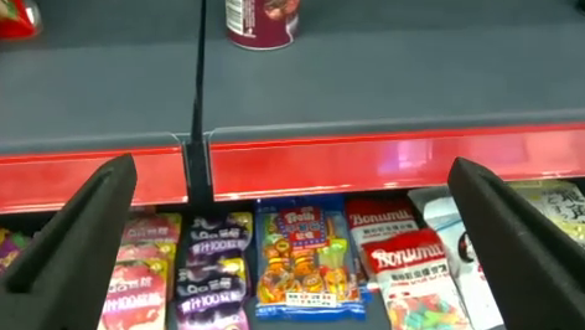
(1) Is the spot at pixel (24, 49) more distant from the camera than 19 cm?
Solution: Yes
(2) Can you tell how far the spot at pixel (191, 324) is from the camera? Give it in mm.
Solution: Depth: 580 mm.
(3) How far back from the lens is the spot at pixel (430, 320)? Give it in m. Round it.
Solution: 0.61 m.
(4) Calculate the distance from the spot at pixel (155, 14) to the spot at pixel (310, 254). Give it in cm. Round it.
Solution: I get 42 cm.
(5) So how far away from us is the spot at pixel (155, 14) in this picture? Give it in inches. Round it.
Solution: I'd estimate 17 in.
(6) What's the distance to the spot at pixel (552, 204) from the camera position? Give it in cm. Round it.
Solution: The spot at pixel (552, 204) sits about 78 cm away.
